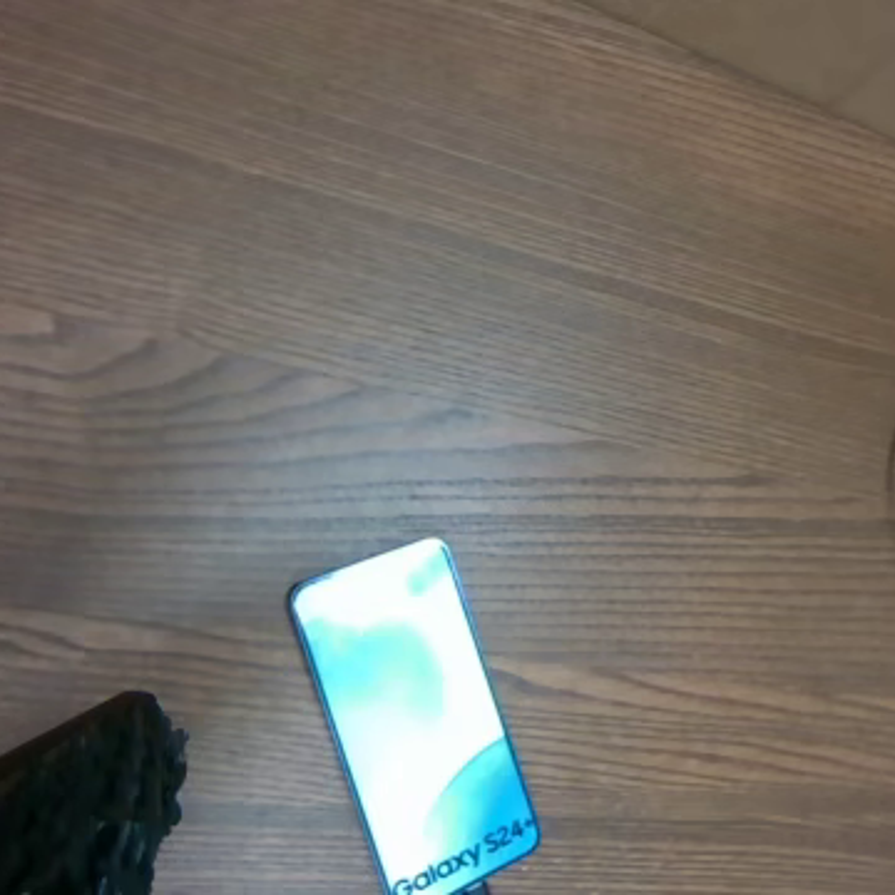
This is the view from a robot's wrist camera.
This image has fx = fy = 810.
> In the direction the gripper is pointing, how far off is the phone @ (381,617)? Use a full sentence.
The fingertips would come level with the phone after a forward move of 9.0 inches.
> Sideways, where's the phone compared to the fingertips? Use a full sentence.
To line the gripper up with the phone, it needs to move 3.3 inches left.
